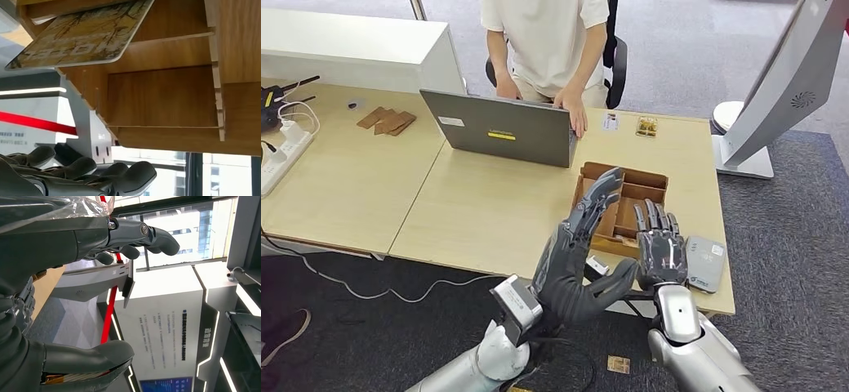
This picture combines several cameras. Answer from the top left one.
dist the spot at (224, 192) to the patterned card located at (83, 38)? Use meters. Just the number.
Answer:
3.71
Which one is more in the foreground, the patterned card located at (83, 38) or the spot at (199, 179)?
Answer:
patterned card located at (83, 38)
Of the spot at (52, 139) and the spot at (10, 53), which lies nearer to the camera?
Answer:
spot at (10, 53)
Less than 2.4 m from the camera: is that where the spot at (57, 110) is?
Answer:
no
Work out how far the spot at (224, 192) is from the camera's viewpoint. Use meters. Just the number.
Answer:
3.44
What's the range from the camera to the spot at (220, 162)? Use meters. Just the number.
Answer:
3.53
